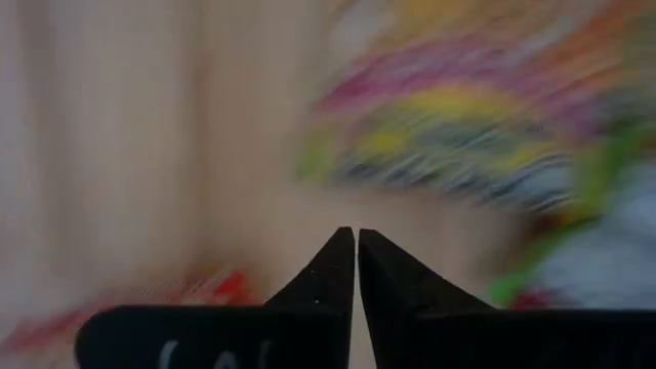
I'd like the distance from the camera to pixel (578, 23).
15.6cm
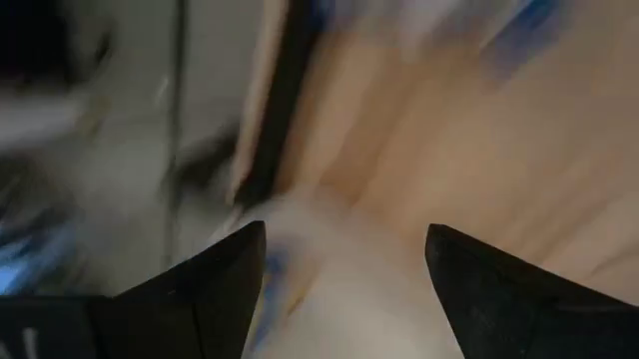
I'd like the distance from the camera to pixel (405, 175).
20.5cm
